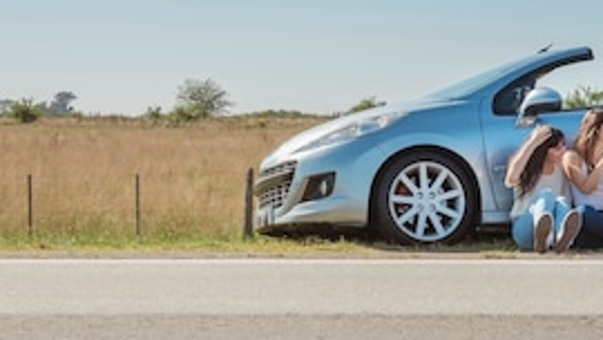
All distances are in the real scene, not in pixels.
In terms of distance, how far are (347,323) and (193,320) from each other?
0.81m

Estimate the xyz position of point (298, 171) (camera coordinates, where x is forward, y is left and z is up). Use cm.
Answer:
(1262, 3, -1)

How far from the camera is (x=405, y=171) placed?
12391 millimetres

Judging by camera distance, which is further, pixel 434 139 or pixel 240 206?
pixel 240 206

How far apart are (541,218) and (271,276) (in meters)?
3.04

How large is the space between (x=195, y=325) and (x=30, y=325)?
851 mm

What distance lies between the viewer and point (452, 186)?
12.4 metres

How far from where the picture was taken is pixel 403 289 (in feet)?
30.0

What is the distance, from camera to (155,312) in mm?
8050

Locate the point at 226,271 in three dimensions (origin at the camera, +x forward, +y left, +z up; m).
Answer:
(10.06, 0.51, -0.69)

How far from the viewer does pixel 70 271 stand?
10061 millimetres

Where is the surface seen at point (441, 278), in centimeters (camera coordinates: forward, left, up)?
(975, -92, -71)

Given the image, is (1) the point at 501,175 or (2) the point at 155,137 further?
(2) the point at 155,137

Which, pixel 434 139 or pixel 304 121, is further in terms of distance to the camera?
pixel 304 121

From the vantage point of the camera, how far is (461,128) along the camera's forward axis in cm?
1244

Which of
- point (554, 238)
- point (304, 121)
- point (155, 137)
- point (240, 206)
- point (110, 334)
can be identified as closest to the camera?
point (110, 334)

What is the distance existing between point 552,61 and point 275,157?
2529mm

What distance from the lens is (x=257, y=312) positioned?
8.05 m

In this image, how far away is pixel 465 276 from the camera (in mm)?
9862

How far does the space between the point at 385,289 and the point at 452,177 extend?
11.3ft

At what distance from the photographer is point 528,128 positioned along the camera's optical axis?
12.5 meters

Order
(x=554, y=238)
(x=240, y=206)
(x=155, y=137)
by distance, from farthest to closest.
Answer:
(x=155, y=137), (x=240, y=206), (x=554, y=238)

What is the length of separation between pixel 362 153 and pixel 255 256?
65.1 inches
